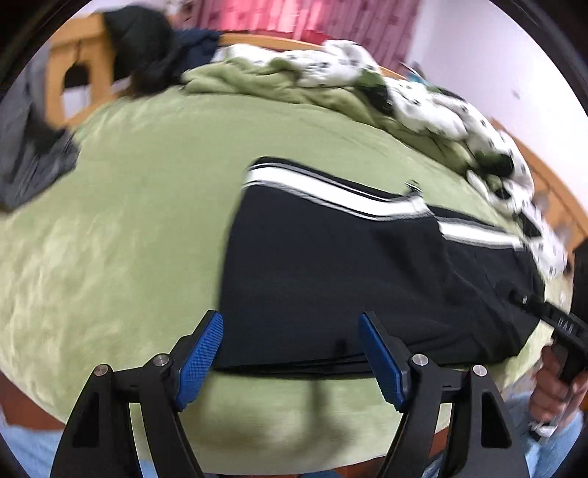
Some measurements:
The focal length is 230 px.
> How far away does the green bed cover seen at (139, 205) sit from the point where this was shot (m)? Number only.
0.226
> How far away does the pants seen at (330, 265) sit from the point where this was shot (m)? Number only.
0.211
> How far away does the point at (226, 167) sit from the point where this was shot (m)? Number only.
0.310
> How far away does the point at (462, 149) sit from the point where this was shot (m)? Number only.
0.600
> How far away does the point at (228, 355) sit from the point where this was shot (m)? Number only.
0.149
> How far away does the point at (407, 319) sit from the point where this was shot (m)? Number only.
0.185
